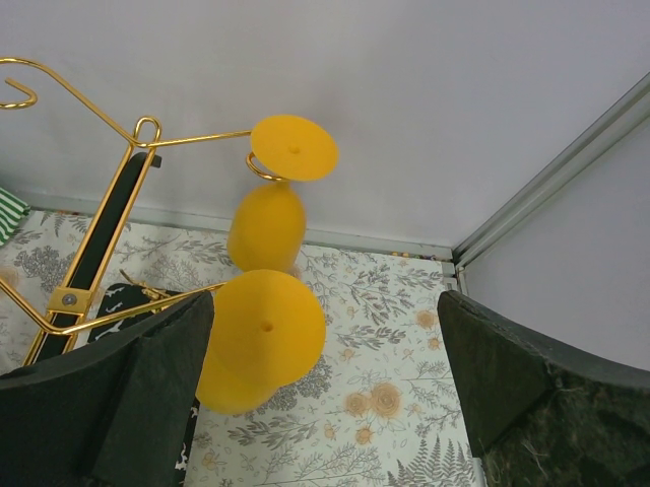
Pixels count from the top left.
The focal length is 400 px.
Judging from the image, how far is pixel (106, 342) from pixel (612, 268)? Measure in inches. Number only.
Answer: 20.1
Roughly how far is pixel (237, 470) from pixel (126, 108) in the actual scene? Measure in inches. Number only.
Answer: 16.7
am i right that pixel (582, 375) is further from camera than pixel (259, 250)
Answer: No
Does pixel (612, 268) appear closer to the camera than pixel (100, 395) in this picture?
Answer: No
